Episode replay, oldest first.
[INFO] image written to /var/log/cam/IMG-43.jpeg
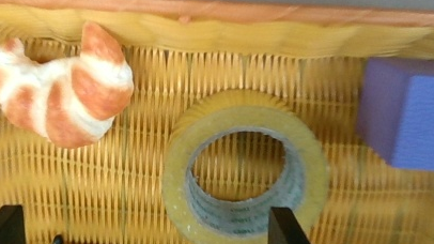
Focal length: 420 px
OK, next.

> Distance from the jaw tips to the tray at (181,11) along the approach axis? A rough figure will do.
97 millimeters
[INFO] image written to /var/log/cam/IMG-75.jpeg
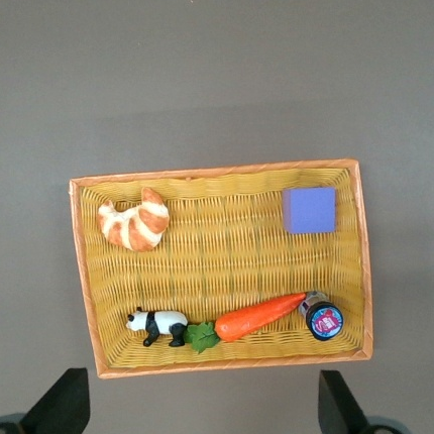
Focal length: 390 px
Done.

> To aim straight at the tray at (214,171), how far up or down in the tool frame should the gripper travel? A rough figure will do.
130 millimeters up
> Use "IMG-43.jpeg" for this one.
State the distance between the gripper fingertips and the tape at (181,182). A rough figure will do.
119 millimeters
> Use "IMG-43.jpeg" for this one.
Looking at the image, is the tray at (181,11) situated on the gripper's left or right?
right
